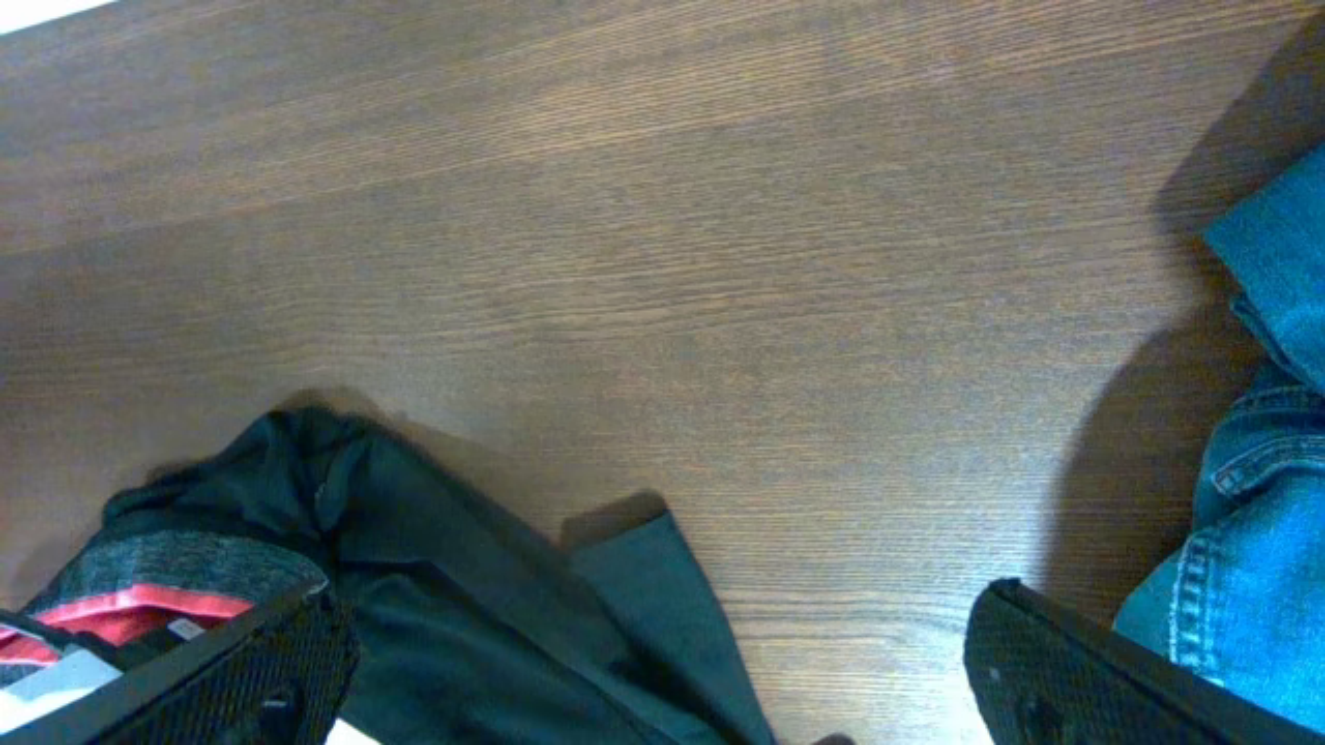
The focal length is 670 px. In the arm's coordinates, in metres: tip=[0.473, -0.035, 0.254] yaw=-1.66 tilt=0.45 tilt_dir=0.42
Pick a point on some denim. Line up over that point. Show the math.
Denim: pixel (1226, 609)
Going straight down, the gripper lands at: (776, 417)
Error right in the picture ≈ 0.173 m
Error up in the picture ≈ -0.061 m
Picture right, in the arm's axes = (cos(yaw), sin(yaw)) = (cos(-1.66), sin(-1.66)) = (-0.089, -0.996)
Picture up, in the arm's axes = (-sin(yaw), cos(yaw)) = (0.996, -0.089)
Move = error right × picture right + error up × picture up = 0.173 × (-0.089, -0.996) + (-0.061) × (0.996, -0.089) = (-0.076, -0.167) m
Target = tip + move = (0.473, -0.035) + (-0.076, -0.167) = (0.397, -0.202) m
Length of the move = √((-0.076)² + (-0.167)²) = 0.183 m
Already lined up (within 0.02 m)? 0.183 ≥ 0.02, so no
